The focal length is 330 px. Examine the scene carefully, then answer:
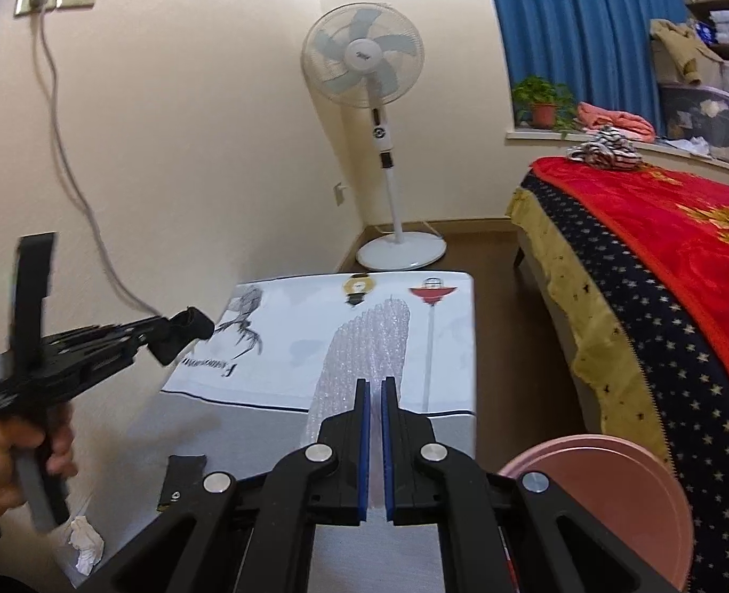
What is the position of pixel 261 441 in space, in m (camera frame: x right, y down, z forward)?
(-0.124, 0.170, 0.347)

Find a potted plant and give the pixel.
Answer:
[540, 99]

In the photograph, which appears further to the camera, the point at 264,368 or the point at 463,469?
the point at 264,368

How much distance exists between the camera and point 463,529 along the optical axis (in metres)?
0.05

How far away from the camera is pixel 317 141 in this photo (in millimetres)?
1128

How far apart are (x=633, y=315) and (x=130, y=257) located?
2.378 feet

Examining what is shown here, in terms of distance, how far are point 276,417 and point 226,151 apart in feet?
1.91

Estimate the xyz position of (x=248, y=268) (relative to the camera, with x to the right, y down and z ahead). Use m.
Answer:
(-0.272, -0.067, 0.736)

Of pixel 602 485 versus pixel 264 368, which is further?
pixel 264 368

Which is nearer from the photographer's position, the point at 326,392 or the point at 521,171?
the point at 326,392

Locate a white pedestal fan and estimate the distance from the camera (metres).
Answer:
(368, 67), 0.948 metres

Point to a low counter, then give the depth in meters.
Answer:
[254,440], 0.349 meters

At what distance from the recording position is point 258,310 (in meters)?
0.60

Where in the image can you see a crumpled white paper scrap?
(85, 543)

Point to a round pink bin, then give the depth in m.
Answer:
(609,499), 0.248 m

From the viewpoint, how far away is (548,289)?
0.68m

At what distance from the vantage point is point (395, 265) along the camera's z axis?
1.31 metres

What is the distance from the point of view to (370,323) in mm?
192

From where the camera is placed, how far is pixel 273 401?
0.40 m

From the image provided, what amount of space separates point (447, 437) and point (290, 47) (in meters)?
1.23

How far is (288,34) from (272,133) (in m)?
0.47

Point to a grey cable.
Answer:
(81, 195)

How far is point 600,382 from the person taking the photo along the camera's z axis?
40.5cm
